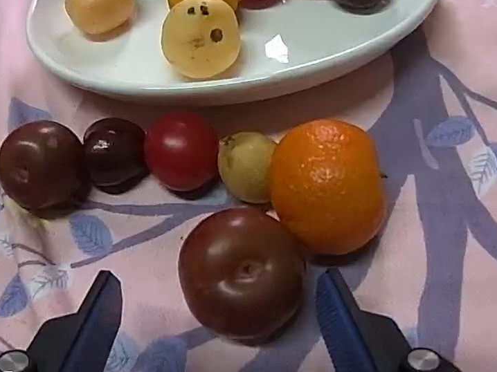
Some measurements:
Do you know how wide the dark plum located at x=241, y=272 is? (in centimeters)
Roughly 3.9 centimeters

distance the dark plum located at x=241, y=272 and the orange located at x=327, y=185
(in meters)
Roughly 0.036 meters

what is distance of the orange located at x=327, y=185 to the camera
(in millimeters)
Roughly 125 millimeters

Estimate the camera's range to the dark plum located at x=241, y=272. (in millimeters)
Roughly 117 millimeters

